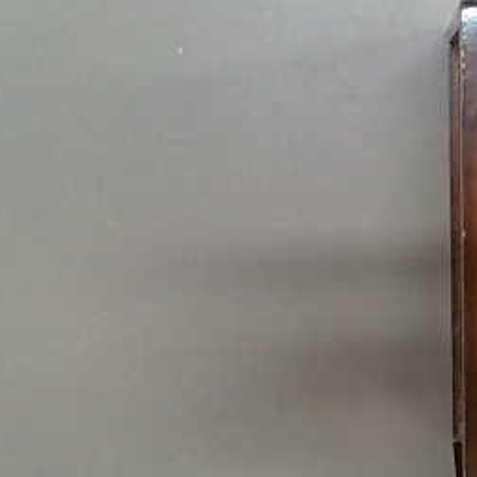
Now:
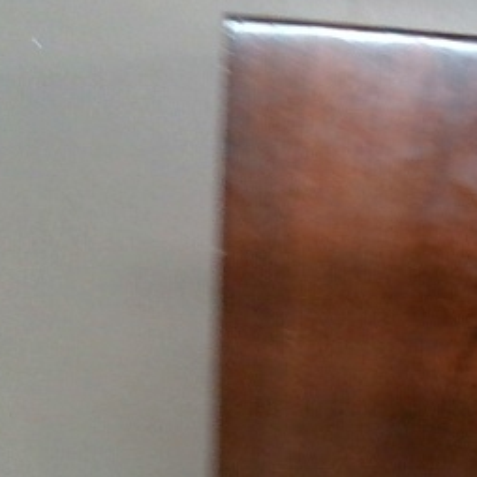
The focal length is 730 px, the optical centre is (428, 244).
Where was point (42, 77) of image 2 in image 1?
[189, 85]
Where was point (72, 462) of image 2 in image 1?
[245, 459]
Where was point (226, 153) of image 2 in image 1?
[467, 137]
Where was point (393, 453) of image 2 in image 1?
out of view
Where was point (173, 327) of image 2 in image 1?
[335, 318]
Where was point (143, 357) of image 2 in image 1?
[308, 350]
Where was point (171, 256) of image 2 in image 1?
[329, 248]
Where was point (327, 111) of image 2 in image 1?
out of view
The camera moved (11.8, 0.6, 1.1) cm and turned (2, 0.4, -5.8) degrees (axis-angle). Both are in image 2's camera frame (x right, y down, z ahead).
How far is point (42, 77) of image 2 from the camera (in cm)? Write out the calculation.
In image 1: (189, 85)
Lens distortion: small
Corrected for the turn = (189, 85) rotated by (-2, -0.4, 5.8) degrees = (201, 88)
Disparity in x = 201 − 42 = 159 px
Pixels from centre = 201 − 428 = -227 px
Depth = (focal length × move right − pixels from centre × move ahead) ÷ disparity = (730 × 11.8 − (-227) × 1.1) ÷ 159 = (8614 − (-249.7)) ÷ 159 = 8863.7 ÷ 159 = 55.7 cm
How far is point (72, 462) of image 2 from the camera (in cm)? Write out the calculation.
In image 1: (245, 459)
Lens distortion: small
Corrected for the turn = (245, 459) rotated by (-2, -0.4, 5.8) degrees = (215, 467)
Disparity in x = 215 − 72 = 143 px
Pixels from centre = 215 − 428 = -213 px
Depth = (focal length × move right − pixels from centre × move ahead) ÷ disparity = (730 × 11.8 − (-213) × 1.1) ÷ 143 = (8614 − (-234.3)) ÷ 143 = 8848.3 ÷ 143 = 61.9 cm
